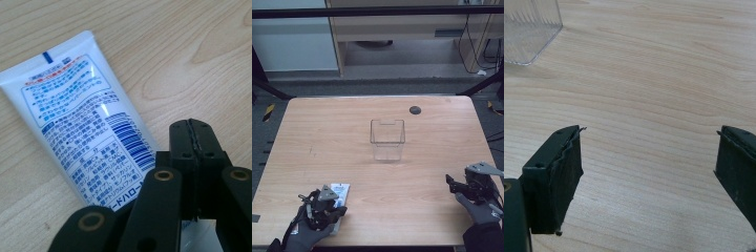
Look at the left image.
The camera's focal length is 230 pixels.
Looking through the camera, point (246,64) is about 149 mm away.
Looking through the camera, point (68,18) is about 162 mm away.
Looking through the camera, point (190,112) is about 139 mm away.
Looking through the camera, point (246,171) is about 69 mm away.
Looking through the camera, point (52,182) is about 128 mm away.
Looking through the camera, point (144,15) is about 163 mm away.
